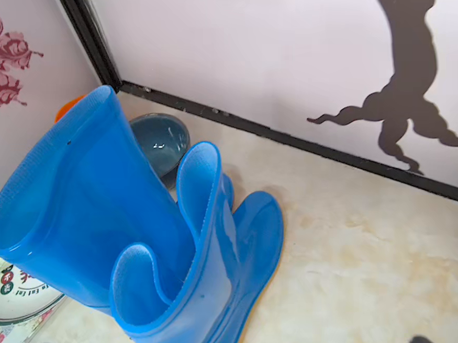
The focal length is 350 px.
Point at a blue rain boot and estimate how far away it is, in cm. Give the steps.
Location: (82, 201)
Edge pixels: (6, 260), (156, 176)
Apparent size = sqrt((156 - 6)^2 + (260 - 176)^2) = 172 px
Real size: about 15.7 cm
Depth = focal length * real size / apparent size = 350 * 15.7 / 172 = 31.9 cm
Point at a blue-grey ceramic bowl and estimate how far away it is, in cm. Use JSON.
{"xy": [159, 131], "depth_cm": 60.2}
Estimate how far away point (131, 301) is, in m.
0.208
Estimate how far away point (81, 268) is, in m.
0.282
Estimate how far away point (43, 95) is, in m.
0.675
